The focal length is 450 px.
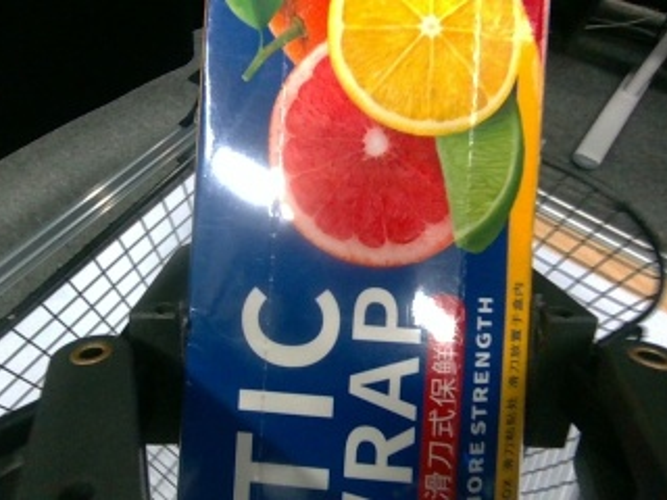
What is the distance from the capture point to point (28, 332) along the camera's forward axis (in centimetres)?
30.4

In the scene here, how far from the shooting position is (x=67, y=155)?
116.1 centimetres

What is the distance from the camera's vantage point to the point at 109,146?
1187 millimetres

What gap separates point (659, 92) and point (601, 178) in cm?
45.2

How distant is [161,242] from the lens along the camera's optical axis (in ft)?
1.144

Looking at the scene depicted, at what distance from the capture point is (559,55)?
1.583 meters

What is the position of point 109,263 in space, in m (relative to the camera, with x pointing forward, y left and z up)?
(0.337, 0.174, -0.010)

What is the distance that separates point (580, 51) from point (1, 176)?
183.5 cm

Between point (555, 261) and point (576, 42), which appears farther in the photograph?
point (576, 42)

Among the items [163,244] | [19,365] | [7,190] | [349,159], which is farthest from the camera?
[7,190]

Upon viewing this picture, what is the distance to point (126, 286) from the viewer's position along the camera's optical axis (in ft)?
1.076

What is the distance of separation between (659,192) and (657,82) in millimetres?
472

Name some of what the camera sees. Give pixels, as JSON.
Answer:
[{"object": "box", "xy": [363, 261]}, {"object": "basket mesh", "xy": [92, 313]}]

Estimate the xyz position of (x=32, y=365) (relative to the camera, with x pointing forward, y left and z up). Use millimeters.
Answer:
(292, 207, -80)

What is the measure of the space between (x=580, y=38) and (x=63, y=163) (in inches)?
67.71

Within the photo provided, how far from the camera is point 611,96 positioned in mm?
1474

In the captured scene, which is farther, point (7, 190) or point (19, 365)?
point (7, 190)

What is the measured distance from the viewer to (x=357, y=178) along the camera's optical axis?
6.2 centimetres
